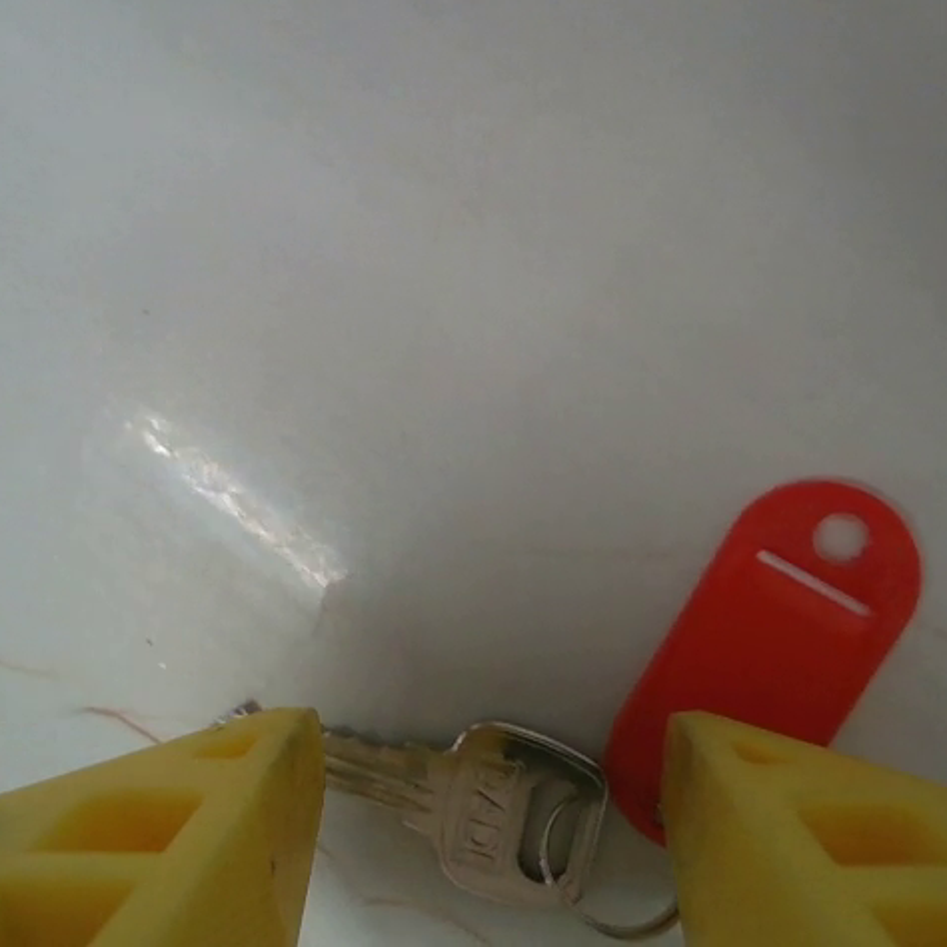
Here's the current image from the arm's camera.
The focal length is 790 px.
**Question:** For a robot that picked up the small silver key, which way would it carry it to reach the red oval plastic tag, left or right in the frame?
**Answer:** Right.

**Question:** The small silver key is the goal: which vertical direction on screen gets the red oval plastic tag there?
**Answer:** Down.

